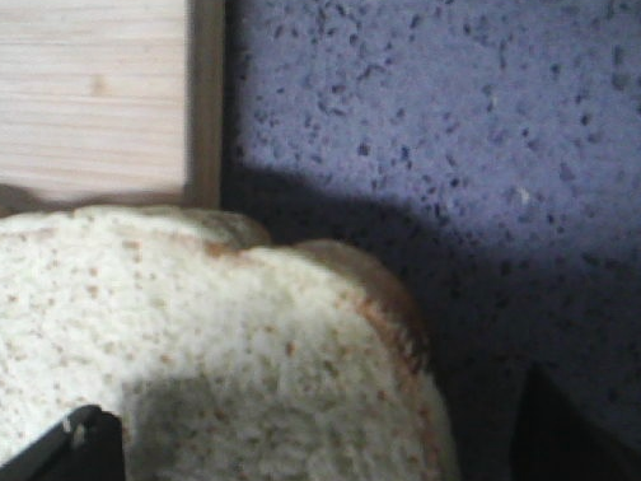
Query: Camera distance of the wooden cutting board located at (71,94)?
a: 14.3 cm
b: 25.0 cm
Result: a
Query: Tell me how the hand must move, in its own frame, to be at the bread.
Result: Left: 1.1 cm, then up: 1.2 cm, then forward: 0.7 cm
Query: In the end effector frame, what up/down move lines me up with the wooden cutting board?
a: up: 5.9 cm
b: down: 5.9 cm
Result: a
